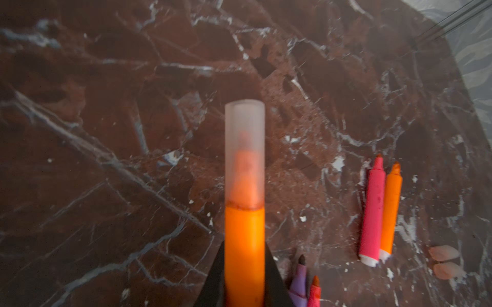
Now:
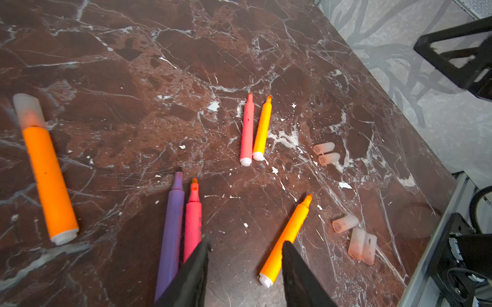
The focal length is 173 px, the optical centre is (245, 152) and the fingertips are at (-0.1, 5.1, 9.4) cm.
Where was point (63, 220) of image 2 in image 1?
out of view
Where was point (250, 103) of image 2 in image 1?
[380, 172]
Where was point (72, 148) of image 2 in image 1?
[193, 197]
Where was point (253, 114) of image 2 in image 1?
[383, 189]
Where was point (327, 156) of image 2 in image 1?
[448, 268]
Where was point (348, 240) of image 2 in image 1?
out of view
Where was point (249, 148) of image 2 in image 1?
[378, 243]
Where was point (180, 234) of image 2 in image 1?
out of view
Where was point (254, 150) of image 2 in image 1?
[379, 245]
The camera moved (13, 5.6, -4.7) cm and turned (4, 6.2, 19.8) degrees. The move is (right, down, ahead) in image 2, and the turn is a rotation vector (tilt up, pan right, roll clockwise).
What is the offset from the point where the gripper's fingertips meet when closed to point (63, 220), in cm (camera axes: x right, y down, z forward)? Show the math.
Same point in image 1: out of view, so can't triangulate
Estimated depth ≈ 13.4 cm
Right of the camera ≈ -14.1 cm
Down from the camera ≈ 4.9 cm
Offset = (right, down, depth) - fingertips = (-14.1, 4.9, 13.4) - (-0.1, 5.1, 9.4) = (-14.0, -0.2, 4.0) cm
Between the fingers? no
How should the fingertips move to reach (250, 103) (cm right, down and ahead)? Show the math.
Same point in image 1: (380, 172)
Lens distortion: small
Corrected for the turn = (380, 172) rotated by (-4, -6.2, -19.8) degrees = (353, 141)
Disparity in x = 353 - 250 = 103 px
Pixels from centre = 353 - 245 = 108 px
Depth = (focal length · move right - pixels from centre · move ahead) / disparity = (173 · 13 - 108 · (-4.7)) / 103 = (2249 - (-507.6)) / 103 = 2756.6 / 103 = 26.8 cm
Right of the camera ≈ 0.8 cm
Down from the camera ≈ -7.1 cm
Offset = (right, down, depth) - fingertips = (0.8, -7.1, 26.8) - (-0.1, 5.1, 9.4) = (0.9, -12.2, 17.4) cm
Between the fingers? no
